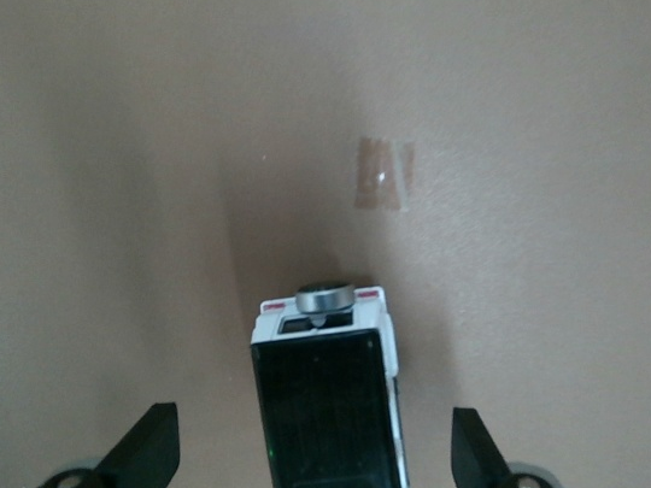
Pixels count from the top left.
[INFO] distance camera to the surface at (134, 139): 204 mm
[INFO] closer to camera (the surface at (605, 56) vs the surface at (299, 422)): the surface at (299, 422)
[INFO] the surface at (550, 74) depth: 190 mm
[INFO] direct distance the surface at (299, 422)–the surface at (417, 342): 71 mm
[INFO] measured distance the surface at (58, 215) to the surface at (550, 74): 219 mm
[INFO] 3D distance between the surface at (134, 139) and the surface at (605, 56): 202 mm
